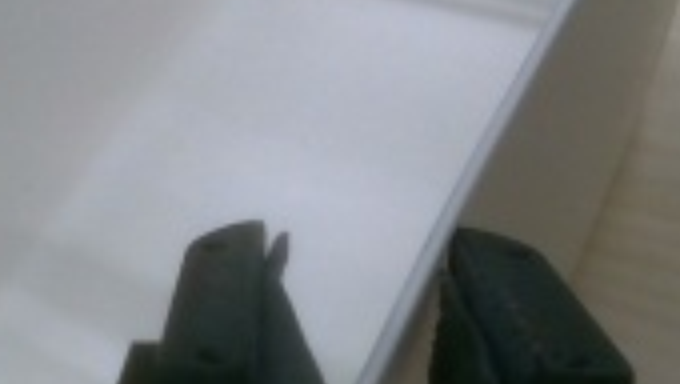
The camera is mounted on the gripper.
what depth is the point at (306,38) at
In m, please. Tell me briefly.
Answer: 0.320 meters.
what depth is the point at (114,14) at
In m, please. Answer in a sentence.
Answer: It's 0.294 meters away.
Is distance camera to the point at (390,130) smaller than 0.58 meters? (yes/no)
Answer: yes
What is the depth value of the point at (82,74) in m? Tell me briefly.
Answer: About 0.287 meters.
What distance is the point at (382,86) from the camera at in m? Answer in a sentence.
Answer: The depth is 0.304 meters.
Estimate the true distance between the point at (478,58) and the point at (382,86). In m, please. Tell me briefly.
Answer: Straight line: 0.035 meters.
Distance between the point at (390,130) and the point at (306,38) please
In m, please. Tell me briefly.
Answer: About 0.053 meters.
